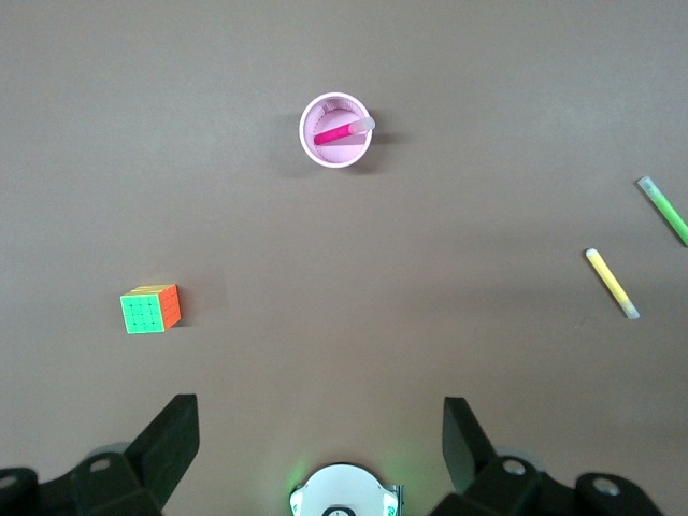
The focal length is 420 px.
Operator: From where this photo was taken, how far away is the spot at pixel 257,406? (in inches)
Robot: It's about 28.0 inches away.
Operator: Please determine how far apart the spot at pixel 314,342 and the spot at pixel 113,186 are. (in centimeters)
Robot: 39.8 centimeters or so.
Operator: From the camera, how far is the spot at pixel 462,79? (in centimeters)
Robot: Close to 58.4 centimeters.
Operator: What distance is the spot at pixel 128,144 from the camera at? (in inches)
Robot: It's 24.7 inches away.
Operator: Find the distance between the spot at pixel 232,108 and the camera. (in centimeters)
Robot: About 60.8 centimeters.
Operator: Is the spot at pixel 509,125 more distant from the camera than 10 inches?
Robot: yes
